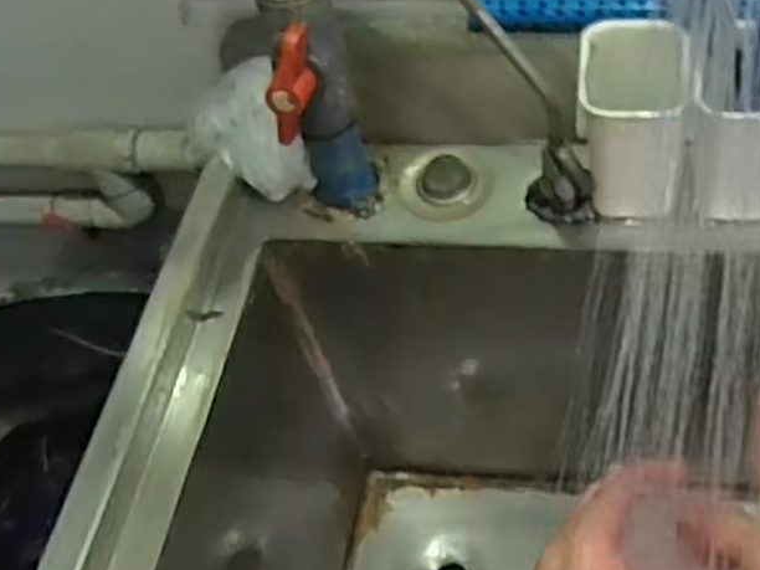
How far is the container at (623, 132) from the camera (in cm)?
64.8
